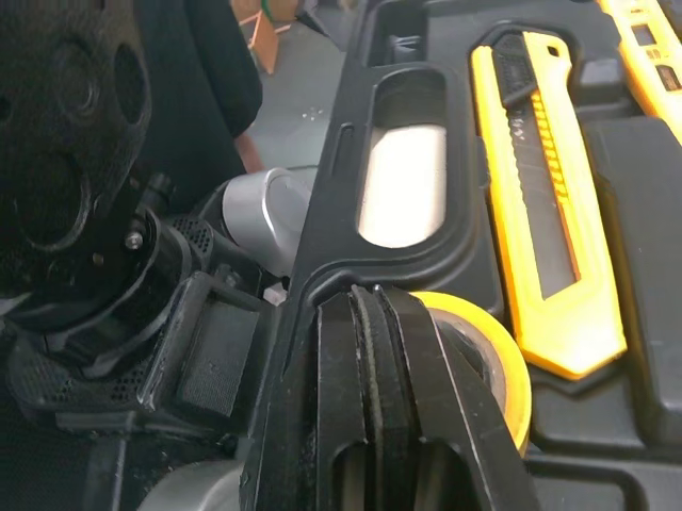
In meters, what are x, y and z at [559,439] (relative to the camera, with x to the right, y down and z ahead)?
(0.046, 0.039, 0.088)

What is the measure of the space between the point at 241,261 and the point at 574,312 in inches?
8.24

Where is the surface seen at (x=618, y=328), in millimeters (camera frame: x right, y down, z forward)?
(63, 16, 94)

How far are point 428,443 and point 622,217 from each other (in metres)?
0.087

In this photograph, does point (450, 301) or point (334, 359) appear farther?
point (450, 301)

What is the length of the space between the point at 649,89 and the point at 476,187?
0.071 meters

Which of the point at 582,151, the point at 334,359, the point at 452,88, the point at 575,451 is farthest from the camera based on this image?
the point at 452,88

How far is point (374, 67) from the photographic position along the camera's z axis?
0.165 metres

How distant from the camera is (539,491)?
8.6 centimetres

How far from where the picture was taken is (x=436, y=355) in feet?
0.223

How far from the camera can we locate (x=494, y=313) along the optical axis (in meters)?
0.103

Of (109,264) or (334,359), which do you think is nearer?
(334,359)

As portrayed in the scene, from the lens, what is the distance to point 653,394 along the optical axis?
0.084m

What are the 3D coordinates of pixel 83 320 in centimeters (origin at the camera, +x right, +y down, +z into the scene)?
(-10.8, 2.7, 17.6)

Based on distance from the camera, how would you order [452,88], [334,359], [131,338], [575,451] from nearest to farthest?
[334,359], [575,451], [452,88], [131,338]

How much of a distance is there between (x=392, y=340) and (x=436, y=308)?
0.027 meters

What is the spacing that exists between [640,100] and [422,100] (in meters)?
0.074

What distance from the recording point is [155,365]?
19.5 cm

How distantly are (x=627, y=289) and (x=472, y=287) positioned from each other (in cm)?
3.5

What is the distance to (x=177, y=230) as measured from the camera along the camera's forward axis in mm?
238

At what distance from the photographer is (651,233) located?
10.2cm

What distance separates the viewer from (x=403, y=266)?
4.36 inches
